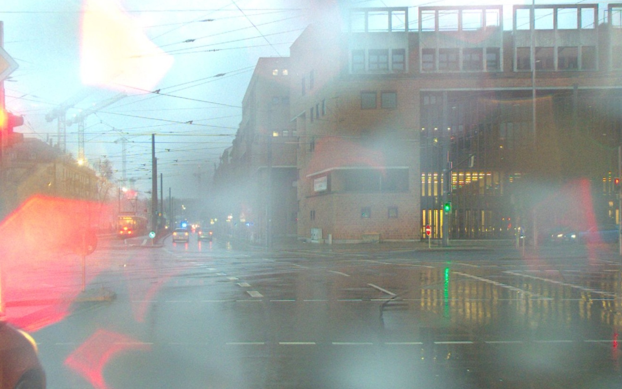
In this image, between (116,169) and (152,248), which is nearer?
(116,169)

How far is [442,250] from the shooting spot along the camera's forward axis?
43.5 meters

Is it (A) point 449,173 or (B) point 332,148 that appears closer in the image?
(A) point 449,173

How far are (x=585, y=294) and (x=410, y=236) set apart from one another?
26.5 metres

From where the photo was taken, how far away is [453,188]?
59895 mm

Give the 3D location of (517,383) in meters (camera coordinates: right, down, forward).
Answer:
(2.04, 1.78, 7.44)

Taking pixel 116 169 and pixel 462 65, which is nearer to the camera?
pixel 116 169

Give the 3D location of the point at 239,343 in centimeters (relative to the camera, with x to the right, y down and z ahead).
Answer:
(-92, 182, 982)

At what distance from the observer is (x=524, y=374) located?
25.3 ft

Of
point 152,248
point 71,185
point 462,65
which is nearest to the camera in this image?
point 71,185

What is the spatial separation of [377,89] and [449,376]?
62227 mm

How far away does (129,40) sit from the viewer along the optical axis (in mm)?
13016

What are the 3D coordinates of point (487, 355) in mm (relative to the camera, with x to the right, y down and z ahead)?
(2109, 1838, 9023)

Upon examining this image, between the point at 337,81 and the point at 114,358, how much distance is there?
2440 inches

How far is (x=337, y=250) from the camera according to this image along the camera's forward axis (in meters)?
68.7

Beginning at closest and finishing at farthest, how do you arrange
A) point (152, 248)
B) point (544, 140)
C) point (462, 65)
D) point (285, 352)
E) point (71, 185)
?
point (285, 352) → point (71, 185) → point (544, 140) → point (152, 248) → point (462, 65)

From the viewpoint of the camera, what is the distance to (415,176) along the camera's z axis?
6829 centimetres

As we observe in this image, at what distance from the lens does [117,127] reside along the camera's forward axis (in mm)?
13105

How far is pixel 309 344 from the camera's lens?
971cm

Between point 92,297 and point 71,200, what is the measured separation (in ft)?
11.2

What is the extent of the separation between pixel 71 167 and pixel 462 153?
56.8 m

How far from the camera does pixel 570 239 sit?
48.8 metres

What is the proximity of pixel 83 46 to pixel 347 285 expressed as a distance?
56760 millimetres
